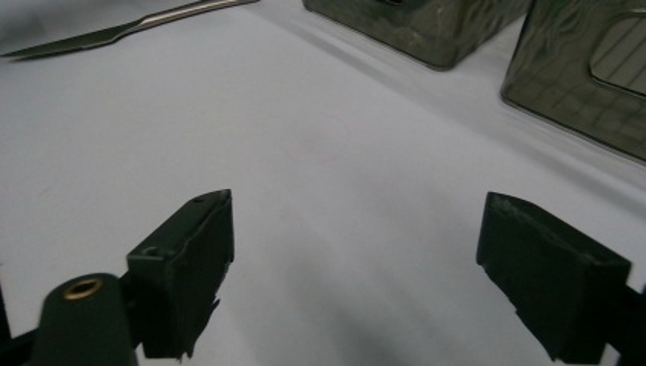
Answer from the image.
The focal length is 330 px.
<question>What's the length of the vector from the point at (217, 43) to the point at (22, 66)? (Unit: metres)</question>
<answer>I'd say 0.179 metres.</answer>
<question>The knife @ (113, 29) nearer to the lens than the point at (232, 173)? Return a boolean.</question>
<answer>false</answer>
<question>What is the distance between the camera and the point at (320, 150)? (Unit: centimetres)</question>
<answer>That's 18.5 centimetres.</answer>
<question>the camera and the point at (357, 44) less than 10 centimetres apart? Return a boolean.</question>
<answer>false</answer>
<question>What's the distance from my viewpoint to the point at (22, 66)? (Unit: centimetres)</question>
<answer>Roughly 28.7 centimetres from the viewpoint.</answer>
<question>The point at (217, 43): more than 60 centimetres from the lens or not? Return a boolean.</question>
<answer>false</answer>
